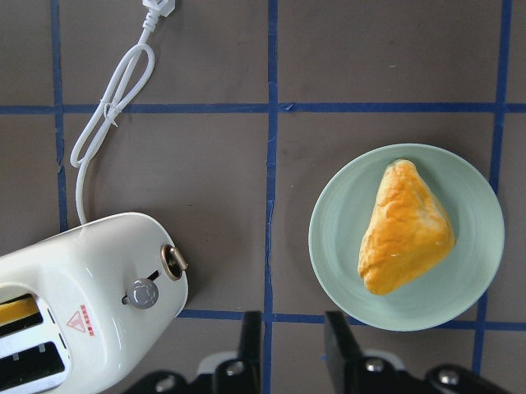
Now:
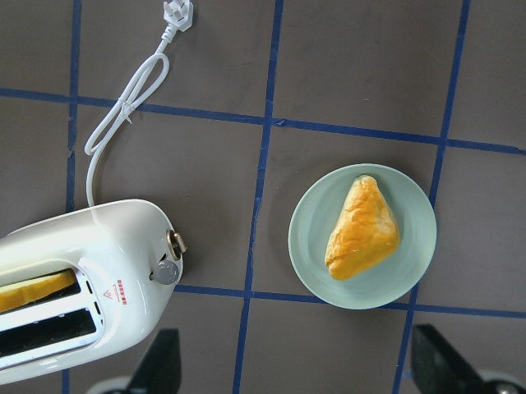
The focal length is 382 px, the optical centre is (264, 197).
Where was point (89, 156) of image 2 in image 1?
[77, 169]
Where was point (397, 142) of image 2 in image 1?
[438, 115]
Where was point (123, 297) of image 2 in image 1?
[89, 327]
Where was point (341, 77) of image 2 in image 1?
[357, 43]
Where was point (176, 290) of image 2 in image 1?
[182, 316]
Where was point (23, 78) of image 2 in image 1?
[7, 91]
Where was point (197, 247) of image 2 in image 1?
[205, 263]
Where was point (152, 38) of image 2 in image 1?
[135, 30]
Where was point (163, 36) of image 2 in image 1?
[145, 24]
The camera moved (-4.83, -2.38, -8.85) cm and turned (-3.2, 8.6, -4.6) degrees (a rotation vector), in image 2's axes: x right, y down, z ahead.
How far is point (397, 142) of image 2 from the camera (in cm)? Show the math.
In image 1: (438, 115)
Lens distortion: small
Corrected for the turn = (438, 115) rotated by (3.2, -8.6, 4.6) degrees = (381, 109)
Disparity in y = 109 − 142 = -33 px
Pixels from centre = 109 − 197 = -88 px
Depth = (focal length × move down − pixels from centre × move ahead) / disparity = (382 × (-2.38) − (-88) × (-8.85)) / (-33) = (-909.16 − 778.8) / (-33) = -1687.96 / (-33) = 51.2 cm
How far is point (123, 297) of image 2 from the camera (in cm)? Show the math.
In image 1: (89, 327)
Lens distortion: small
Corrected for the turn = (89, 327) rotated by (3.2, -8.6, 4.6) degrees = (8, 296)
Disparity in x = 8 − 123 = -115 px
Pixels from centre = 8 − 264 = -256 px
Depth = (focal length × move right − pixels from centre × move ahead) / disparity = (382 × (-4.83) − (-256) × (-8.85)) / (-115) = (-1845.06 − 2265.6) / (-115) = -4110.66 / (-115) = 35.7 cm
